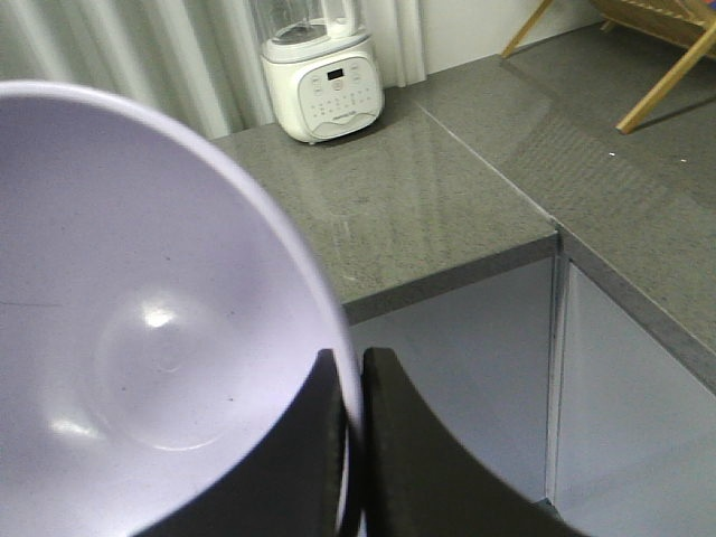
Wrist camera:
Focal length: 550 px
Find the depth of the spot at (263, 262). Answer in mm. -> 151 millimeters
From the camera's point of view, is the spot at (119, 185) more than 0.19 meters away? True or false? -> false
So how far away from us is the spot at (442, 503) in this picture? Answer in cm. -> 6.5 centimeters
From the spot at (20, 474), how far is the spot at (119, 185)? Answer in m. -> 0.086 meters
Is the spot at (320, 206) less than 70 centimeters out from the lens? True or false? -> false
